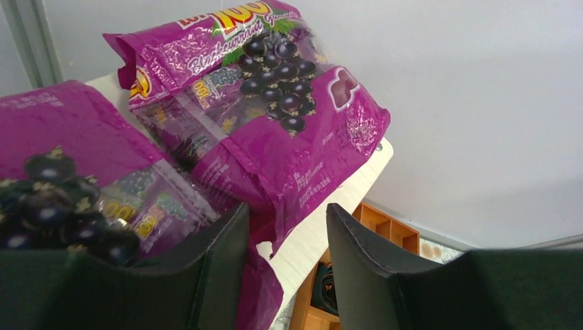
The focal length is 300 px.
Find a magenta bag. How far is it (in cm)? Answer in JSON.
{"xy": [264, 118], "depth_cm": 17.4}
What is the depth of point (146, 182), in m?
0.127
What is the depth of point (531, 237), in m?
0.778
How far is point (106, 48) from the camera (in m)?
0.429
